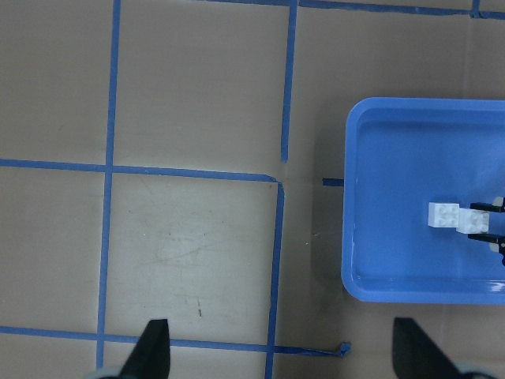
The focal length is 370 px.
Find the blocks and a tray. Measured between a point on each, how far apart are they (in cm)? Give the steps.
Blocks: at (454, 217), depth ≈ 48.5 cm
Tray: at (426, 296), depth ≈ 48.4 cm
Offset across the image ≈ 11.1 cm
Depth offset = 48.5 − 48.4 = 0.1 cm
Straight-line distance = √(offset across the image² + depth offset²) = √(11.1² + 0.1²) = 11.1 cm
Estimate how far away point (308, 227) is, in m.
0.511
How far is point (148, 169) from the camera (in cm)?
51.2
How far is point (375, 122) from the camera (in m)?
0.502
